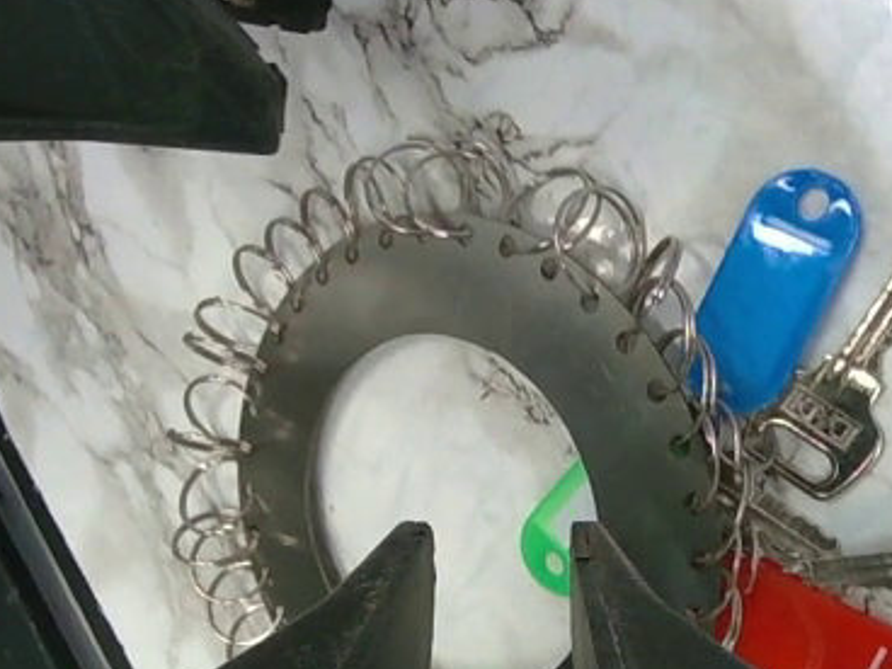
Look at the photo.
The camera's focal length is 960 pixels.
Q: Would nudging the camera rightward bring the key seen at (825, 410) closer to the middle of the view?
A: Yes
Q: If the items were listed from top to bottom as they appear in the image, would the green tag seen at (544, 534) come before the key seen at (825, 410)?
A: No
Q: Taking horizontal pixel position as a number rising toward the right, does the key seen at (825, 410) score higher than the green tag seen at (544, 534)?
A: Yes
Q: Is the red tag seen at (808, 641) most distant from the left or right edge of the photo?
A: Left
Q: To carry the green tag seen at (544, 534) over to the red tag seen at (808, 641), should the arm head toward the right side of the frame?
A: Yes
